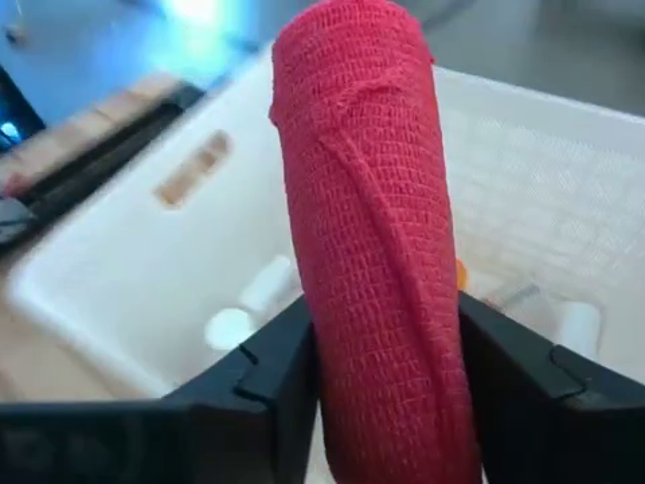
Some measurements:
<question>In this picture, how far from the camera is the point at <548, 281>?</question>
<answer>38.8cm.</answer>
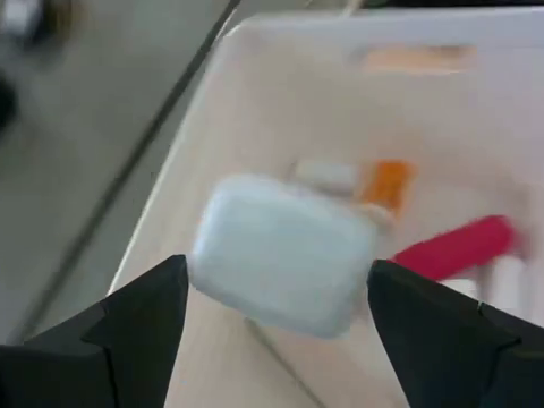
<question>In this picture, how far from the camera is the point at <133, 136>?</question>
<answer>180.9cm.</answer>
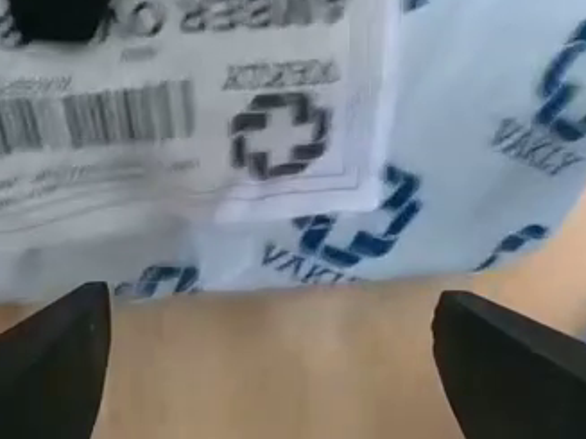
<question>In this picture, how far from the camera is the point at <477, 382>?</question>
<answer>9.5cm.</answer>
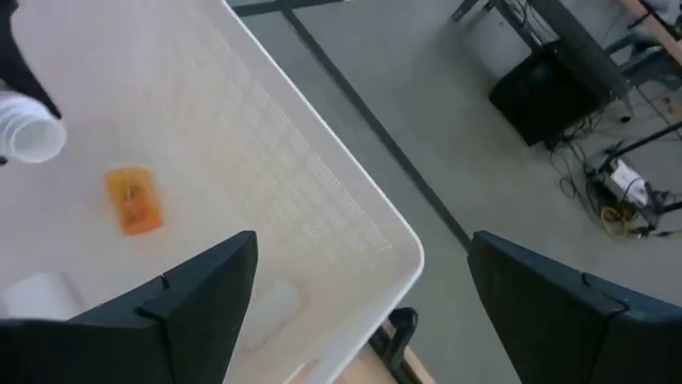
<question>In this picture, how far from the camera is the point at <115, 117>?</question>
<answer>40.0cm.</answer>
